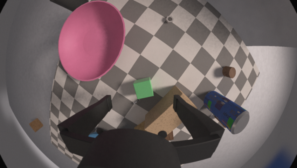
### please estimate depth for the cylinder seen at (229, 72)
Roughly 203 millimeters

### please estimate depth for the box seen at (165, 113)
Roughly 194 millimeters

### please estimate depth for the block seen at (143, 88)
Roughly 211 millimeters

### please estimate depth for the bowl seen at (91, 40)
Roughly 215 millimeters

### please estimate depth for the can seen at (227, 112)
Roughly 153 millimeters

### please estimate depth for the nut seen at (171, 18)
Roughly 201 millimeters

